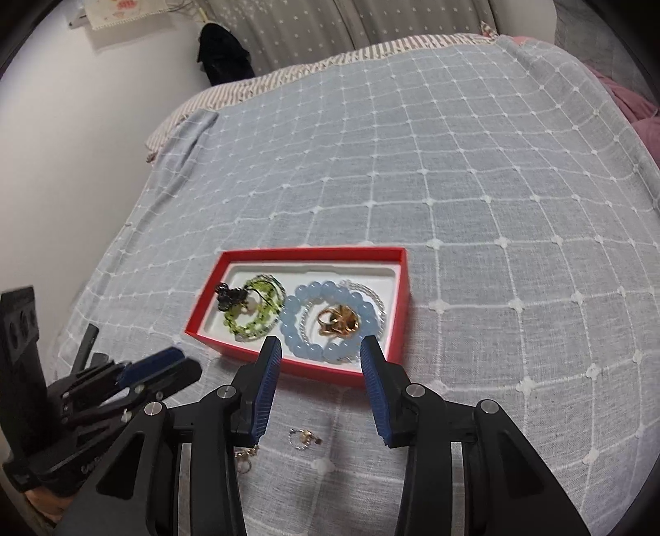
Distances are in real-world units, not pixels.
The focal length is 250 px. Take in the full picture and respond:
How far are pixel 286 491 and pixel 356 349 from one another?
0.420 ft

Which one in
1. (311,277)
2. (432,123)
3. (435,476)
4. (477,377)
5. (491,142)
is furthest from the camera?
(432,123)

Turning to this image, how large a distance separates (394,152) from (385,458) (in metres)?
0.410

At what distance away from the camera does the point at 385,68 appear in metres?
0.504

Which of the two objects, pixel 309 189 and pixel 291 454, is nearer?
pixel 291 454

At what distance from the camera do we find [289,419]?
0.180 metres

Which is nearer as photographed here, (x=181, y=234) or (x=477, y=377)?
(x=477, y=377)

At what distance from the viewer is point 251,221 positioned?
0.373m

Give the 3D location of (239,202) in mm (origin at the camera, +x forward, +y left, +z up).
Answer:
(430, 150, 138)

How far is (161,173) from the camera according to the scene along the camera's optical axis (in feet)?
2.375

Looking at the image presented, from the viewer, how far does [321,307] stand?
19.0cm

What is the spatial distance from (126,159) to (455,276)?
203.6 cm

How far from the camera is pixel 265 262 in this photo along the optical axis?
232 millimetres

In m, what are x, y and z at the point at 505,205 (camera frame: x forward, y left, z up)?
(0.225, -0.209, 0.083)

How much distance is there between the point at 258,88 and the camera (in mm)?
706

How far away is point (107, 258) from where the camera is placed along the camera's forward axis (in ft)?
1.877

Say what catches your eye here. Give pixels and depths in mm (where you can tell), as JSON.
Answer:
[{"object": "white wall", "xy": [62, 144]}, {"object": "grey cover", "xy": [454, 165], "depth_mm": 300}, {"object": "red jewelry box", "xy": [398, 297], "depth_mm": 156}, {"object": "pale blue bead bracelet", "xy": [330, 318]}, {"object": "green bead bracelet", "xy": [258, 309]}, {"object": "small ring-like trinket", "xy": [304, 438]}]

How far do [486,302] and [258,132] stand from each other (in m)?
0.750
